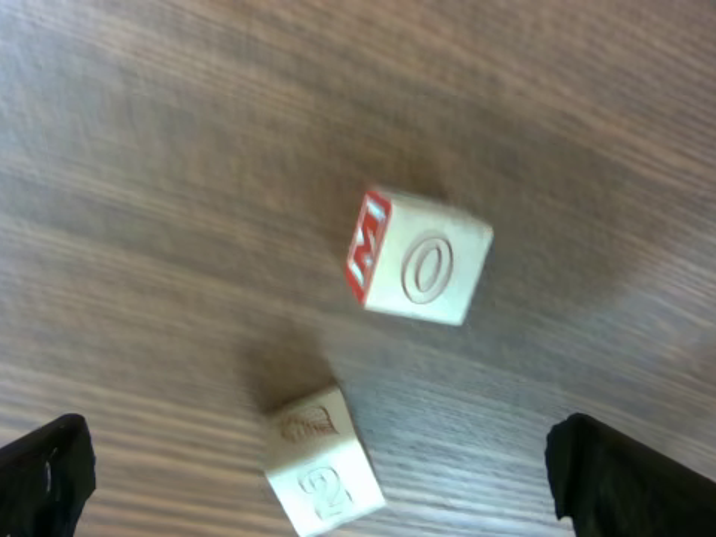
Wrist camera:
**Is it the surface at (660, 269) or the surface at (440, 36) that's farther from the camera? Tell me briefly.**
The surface at (660, 269) is more distant.

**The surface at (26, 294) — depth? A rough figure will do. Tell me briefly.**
The depth is 0.14 m.

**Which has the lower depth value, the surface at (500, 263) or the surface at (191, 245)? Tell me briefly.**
The surface at (191, 245) is closer.

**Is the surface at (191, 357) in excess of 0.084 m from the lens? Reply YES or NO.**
YES

